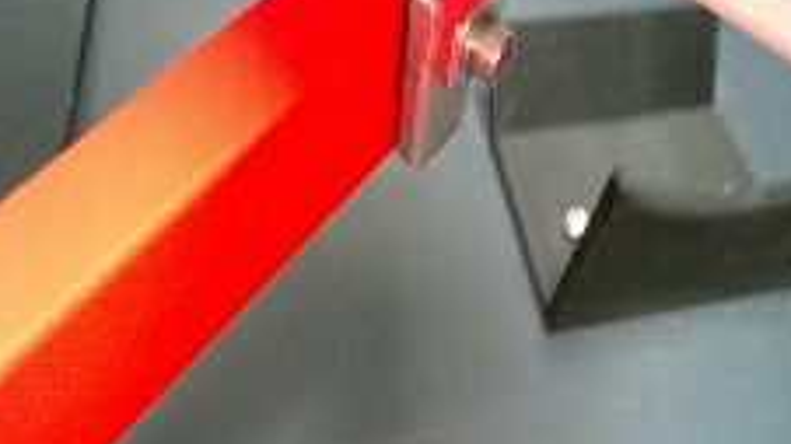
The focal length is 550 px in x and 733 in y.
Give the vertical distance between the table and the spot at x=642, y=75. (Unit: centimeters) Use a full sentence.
Relative to the table, the height of the spot at x=642, y=75 is 1.9 cm.
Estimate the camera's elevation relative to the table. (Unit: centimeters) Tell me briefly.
The lens's height over the table is 20.5 cm.
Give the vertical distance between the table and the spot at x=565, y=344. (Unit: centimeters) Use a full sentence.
Relative to the table, the height of the spot at x=565, y=344 is 0.0 cm.
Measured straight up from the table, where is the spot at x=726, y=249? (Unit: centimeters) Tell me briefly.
The spot at x=726, y=249 is 3.6 cm above the table.
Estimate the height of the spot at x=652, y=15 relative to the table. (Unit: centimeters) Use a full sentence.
Measured up from the table, the spot at x=652, y=15 is at 3.5 cm.
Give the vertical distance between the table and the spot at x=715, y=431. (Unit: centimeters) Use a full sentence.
Measured up from the table, the spot at x=715, y=431 is at 0.0 cm.
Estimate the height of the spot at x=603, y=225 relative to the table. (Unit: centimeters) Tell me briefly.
The spot at x=603, y=225 is 5.9 cm above the table.
